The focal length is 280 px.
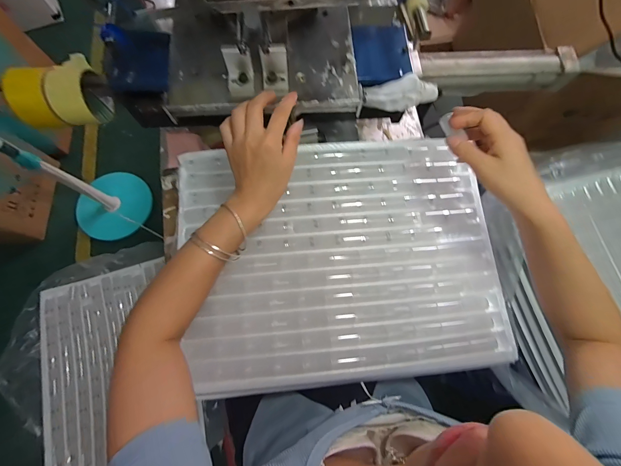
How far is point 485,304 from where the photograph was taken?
0.398 m

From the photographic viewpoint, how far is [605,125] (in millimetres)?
709

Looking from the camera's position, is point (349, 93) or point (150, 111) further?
point (150, 111)

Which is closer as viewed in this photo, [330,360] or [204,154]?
[330,360]

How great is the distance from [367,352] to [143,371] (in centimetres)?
26.2

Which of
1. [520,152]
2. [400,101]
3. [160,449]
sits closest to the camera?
[160,449]

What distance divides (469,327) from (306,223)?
0.892 feet

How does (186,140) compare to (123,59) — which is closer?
(123,59)

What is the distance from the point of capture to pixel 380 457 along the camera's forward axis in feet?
0.909

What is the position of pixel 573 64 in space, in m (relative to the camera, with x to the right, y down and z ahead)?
(0.422, -0.270, 0.438)

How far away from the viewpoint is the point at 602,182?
0.510 meters

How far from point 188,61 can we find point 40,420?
86.6 centimetres

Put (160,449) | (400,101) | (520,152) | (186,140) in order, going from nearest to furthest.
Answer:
(160,449), (520,152), (400,101), (186,140)

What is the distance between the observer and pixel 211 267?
30.9cm

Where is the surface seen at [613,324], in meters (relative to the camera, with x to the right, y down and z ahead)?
(0.316, 0.095, 0.286)

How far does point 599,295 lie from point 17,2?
6.734 feet

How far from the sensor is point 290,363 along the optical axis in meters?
0.370

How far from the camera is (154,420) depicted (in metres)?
0.241

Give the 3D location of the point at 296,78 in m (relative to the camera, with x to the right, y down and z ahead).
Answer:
(-0.019, -0.208, 0.375)

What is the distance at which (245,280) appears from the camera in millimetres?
394

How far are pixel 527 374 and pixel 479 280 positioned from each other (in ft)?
1.320

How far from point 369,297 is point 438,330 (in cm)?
10.4

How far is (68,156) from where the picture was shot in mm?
1142
